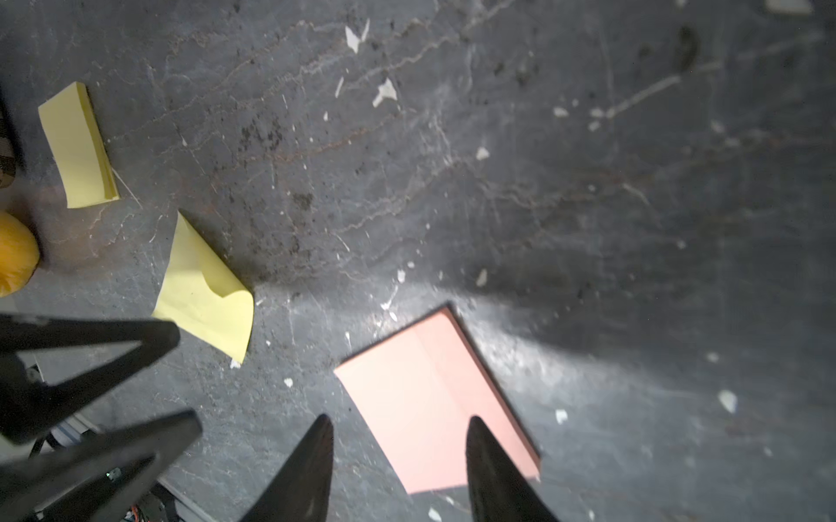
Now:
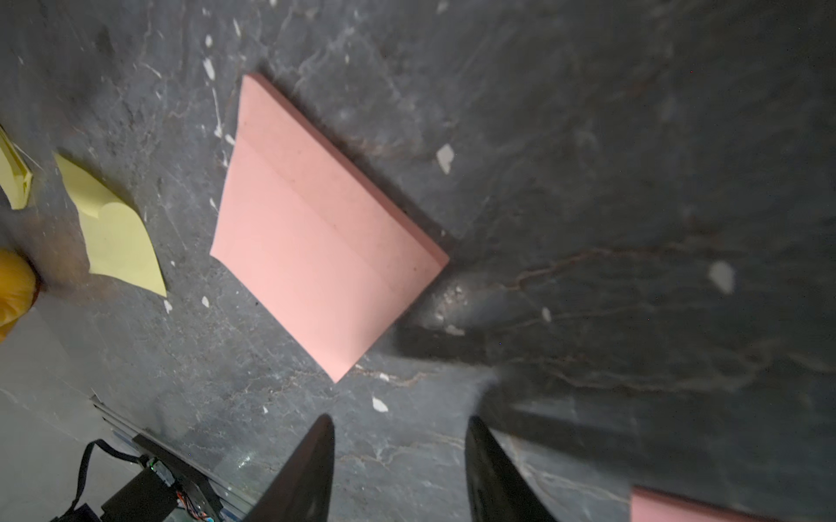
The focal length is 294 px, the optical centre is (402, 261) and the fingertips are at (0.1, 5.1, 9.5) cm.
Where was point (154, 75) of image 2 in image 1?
[343, 246]
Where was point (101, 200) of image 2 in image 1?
[227, 283]
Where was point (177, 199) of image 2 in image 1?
[309, 314]
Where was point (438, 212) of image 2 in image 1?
[547, 445]
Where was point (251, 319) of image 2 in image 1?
[336, 415]
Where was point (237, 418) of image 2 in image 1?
[262, 469]
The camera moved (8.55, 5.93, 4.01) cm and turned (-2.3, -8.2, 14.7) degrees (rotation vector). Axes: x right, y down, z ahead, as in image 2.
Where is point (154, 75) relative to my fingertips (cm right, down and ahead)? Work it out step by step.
Same point in image 1: (343, 246)
Lens distortion: small
Corrected for the turn = (343, 246) rotated by (2.3, 8.2, -14.7) degrees = (382, 245)
Disparity in x = 382 − 154 = 228 px
Pixels from centre = 382 − 402 = -20 px
Depth = (focal length × move right − pixels from centre × move ahead) / disparity = (294 × 8.55 − (-20) × 4.01) / 228 = (2513.7 − (-80.2)) / 228 = 2593.9 / 228 = 11.4 cm
Right of the camera ≈ -9.7 cm
Down from the camera ≈ -6.8 cm
From the fingertips = (right, down, depth) − fingertips = (-9.7, -6.8, 11.4) − (0.1, 5.1, 9.5) = (-9.8, -11.9, 1.9) cm
Would closing now pinch that exact spot? no
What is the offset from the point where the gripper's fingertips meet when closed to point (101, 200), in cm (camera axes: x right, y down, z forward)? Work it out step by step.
Same point in image 1: (227, 283)
Lens distortion: small
Corrected for the turn = (227, 283) rotated by (2.3, 8.2, -14.7) degrees = (289, 306)
Disparity in x = 289 − 101 = 188 px
Pixels from centre = 289 − 402 = -113 px
Depth = (focal length × move right − pixels from centre × move ahead) / disparity = (294 × 8.55 − (-113) × 4.01) / 188 = (2513.7 − (-453.13)) / 188 = 2966.83 / 188 = 15.8 cm
Right of the camera ≈ -16.3 cm
Down from the camera ≈ -3.1 cm
From the fingertips = (right, down, depth) − fingertips = (-16.3, -3.1, 15.8) − (0.1, 5.1, 9.5) = (-16.4, -8.2, 6.3) cm
Would closing now pinch that exact spot? no
